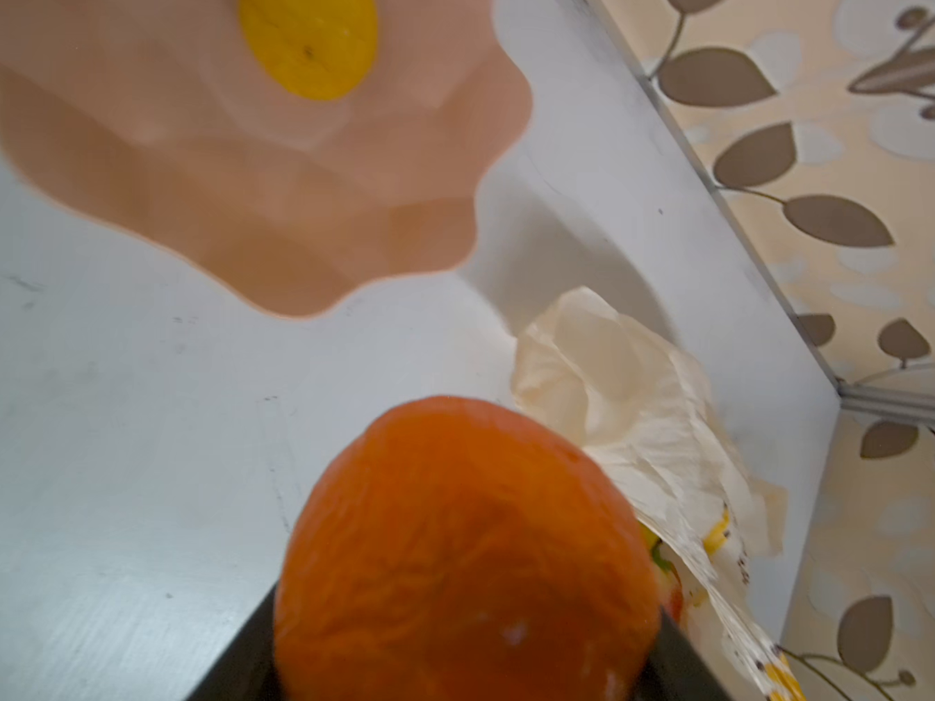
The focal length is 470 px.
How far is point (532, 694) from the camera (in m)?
0.059
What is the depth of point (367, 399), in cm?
30.0
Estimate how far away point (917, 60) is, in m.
0.353
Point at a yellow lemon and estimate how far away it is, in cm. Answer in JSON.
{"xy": [306, 14], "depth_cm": 21.1}
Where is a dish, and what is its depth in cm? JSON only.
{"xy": [232, 194], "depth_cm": 23.3}
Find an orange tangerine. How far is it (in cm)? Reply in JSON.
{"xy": [468, 568], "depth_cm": 6.1}
